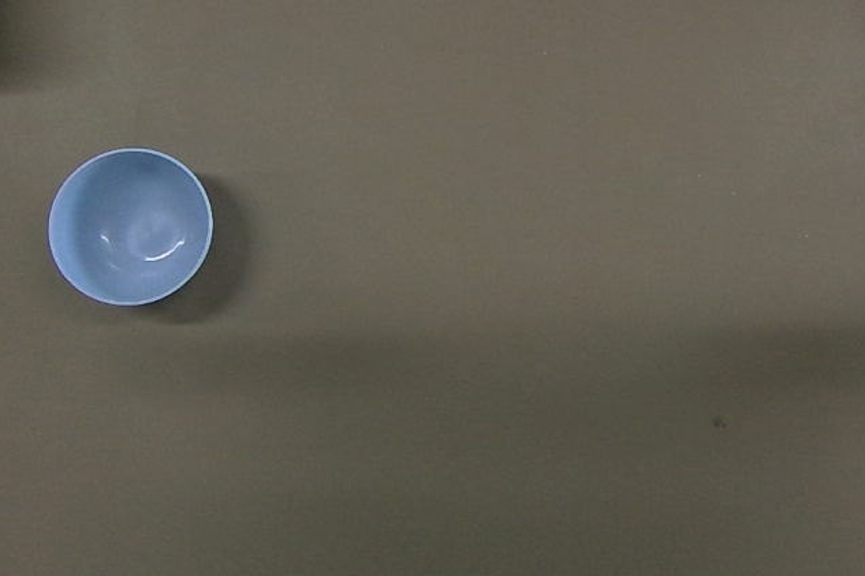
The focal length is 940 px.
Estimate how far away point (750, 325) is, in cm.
84.4
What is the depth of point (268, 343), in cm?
84.4
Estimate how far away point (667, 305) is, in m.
0.85
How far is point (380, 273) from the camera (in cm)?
84.9
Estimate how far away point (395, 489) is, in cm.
83.1
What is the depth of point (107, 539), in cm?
81.5
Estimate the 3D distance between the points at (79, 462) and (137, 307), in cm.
14.6
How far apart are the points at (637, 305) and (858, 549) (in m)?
0.29
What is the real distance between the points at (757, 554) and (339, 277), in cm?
44.4
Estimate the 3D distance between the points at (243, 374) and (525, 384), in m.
0.25
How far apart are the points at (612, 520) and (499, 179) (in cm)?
31.9
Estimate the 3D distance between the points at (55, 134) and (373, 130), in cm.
29.2
